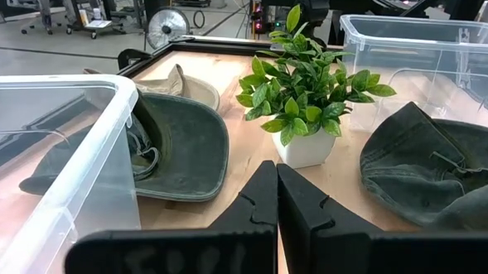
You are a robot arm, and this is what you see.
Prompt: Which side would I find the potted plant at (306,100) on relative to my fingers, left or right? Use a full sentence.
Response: To line up with the potted plant at (306,100), the gripper must shift right.

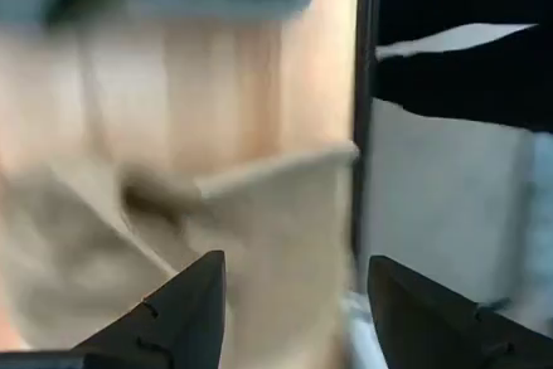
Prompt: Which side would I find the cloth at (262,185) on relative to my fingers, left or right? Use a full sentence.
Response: To line up with the cloth at (262,185), the gripper must shift left.

